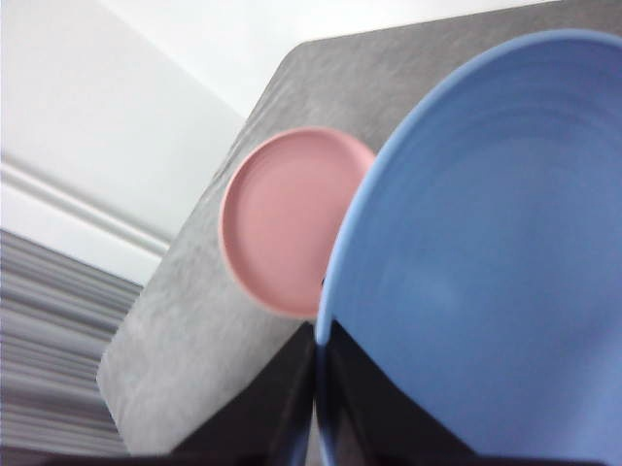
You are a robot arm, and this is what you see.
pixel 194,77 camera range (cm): 151.0
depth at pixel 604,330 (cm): 19.4
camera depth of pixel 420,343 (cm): 16.9
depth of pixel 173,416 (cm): 63.1
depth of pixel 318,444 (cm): 45.9
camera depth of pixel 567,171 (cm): 17.8
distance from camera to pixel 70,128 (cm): 132.5
